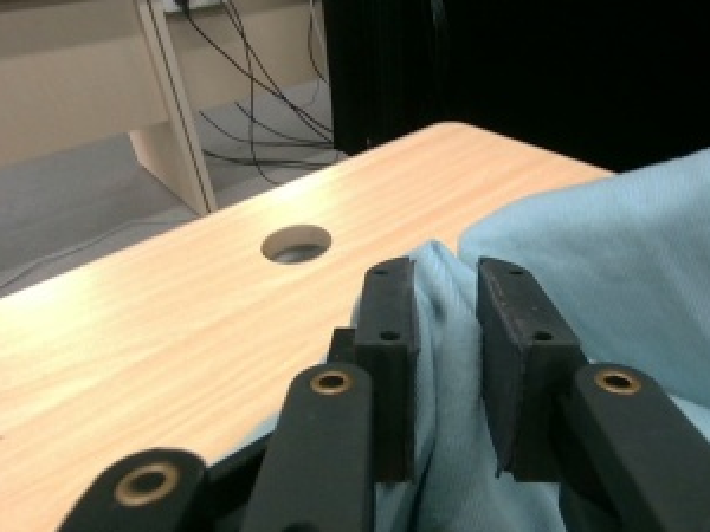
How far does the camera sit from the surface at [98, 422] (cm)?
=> 25.7cm
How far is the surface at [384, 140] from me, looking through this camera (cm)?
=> 143.3cm
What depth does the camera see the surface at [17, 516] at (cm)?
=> 22.2cm
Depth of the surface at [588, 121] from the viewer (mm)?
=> 1050mm
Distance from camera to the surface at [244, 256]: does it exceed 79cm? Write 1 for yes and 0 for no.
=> 0
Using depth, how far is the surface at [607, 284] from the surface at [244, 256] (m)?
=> 0.297m
